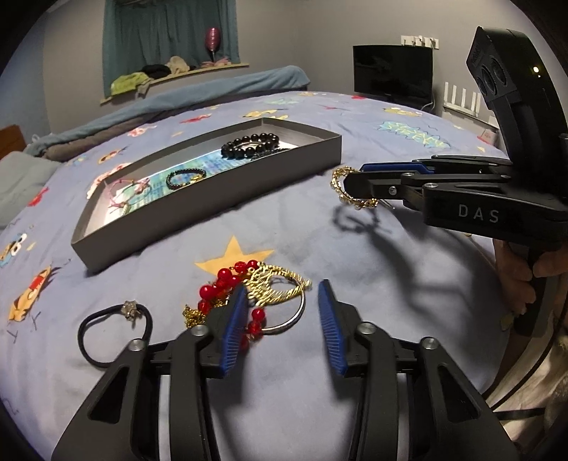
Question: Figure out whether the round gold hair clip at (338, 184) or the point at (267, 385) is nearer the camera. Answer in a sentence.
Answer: Weighing the point at (267, 385) against the round gold hair clip at (338, 184) for camera distance, the nearer is the point at (267, 385).

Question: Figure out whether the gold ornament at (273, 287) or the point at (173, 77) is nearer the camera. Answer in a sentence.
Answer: Weighing the point at (173, 77) against the gold ornament at (273, 287) for camera distance, the nearer is the gold ornament at (273, 287).

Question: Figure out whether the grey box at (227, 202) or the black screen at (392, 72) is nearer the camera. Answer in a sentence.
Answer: Weighing the black screen at (392, 72) against the grey box at (227, 202) for camera distance, the nearer is the grey box.

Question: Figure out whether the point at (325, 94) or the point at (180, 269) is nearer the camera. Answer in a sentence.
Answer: Weighing the point at (180, 269) against the point at (325, 94) for camera distance, the nearer is the point at (180, 269).

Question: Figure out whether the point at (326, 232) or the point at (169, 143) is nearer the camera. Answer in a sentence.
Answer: Weighing the point at (169, 143) against the point at (326, 232) for camera distance, the nearer is the point at (326, 232).

